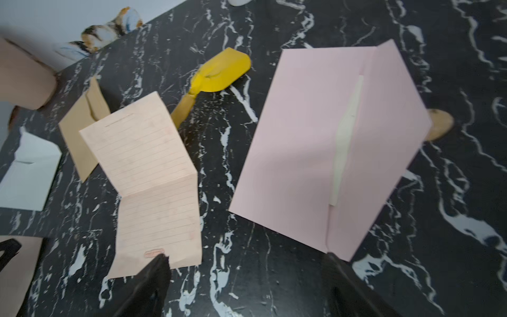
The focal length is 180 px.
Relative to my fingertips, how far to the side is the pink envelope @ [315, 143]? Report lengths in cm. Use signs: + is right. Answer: 7.5
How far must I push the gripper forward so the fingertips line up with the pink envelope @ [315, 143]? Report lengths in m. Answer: 0.123
